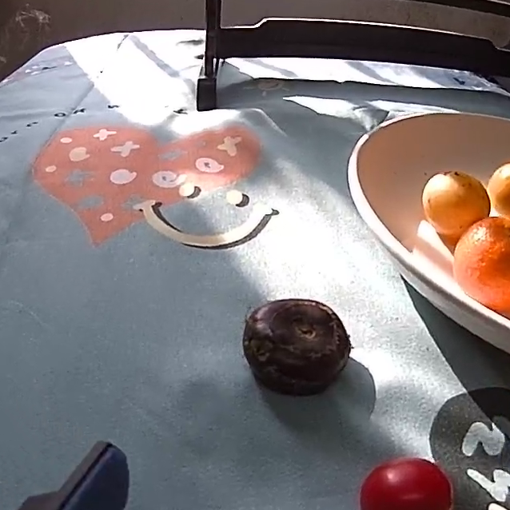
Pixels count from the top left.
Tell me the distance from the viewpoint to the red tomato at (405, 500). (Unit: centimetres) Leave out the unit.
14.4
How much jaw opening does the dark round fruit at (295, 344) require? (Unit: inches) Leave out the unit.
1.7
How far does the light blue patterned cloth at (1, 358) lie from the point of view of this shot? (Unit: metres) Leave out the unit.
0.184
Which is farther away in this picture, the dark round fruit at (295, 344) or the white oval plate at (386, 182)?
white oval plate
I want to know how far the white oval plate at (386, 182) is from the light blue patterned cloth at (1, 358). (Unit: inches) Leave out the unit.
9.0
